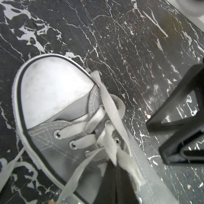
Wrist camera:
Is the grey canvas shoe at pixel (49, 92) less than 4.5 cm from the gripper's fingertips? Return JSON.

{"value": false}

